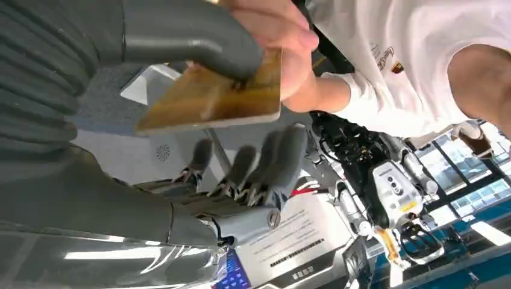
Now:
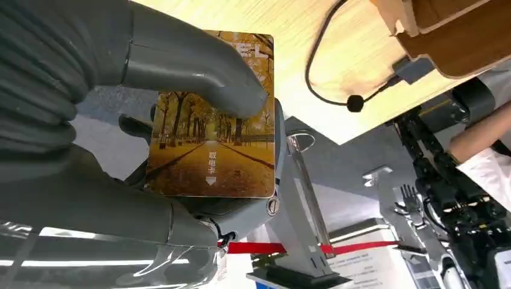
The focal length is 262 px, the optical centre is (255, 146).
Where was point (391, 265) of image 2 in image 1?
[324, 213]
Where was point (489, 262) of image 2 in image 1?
[369, 178]
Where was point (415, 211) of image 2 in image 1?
[313, 150]
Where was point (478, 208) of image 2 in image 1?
[359, 138]
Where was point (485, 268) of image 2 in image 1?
[367, 183]
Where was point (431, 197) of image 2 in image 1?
[325, 136]
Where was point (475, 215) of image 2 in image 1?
[356, 143]
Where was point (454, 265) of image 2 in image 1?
[346, 187]
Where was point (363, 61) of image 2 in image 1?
out of view
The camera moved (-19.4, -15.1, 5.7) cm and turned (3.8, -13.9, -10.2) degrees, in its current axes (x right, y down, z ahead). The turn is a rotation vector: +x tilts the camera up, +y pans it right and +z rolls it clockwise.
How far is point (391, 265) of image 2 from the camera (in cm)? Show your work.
In image 1: (324, 213)
Lens distortion: small
Corrected for the turn = (324, 213) rotated by (-3.8, 13.9, 10.2) degrees = (383, 258)
Shift in x = 383 - 391 = -8 px, too small to triangulate
Depth: about 616.3 cm
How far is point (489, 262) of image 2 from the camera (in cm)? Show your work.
In image 1: (369, 178)
Lens distortion: small
Corrected for the turn = (369, 178) rotated by (-3.8, 13.9, 10.2) degrees = (446, 231)
Shift in x = 446 - 489 = -43 px
Pixels from centre = 446 - 255 = 191 px
Depth = (focal length * move right - pixels from centre * move ahead) / shift = (262 * (-19.4) - 191 * 5.7) / (-43) = (-5082.8 - 1088.7) / (-43) = -6171.5 / (-43) = 143.5 cm
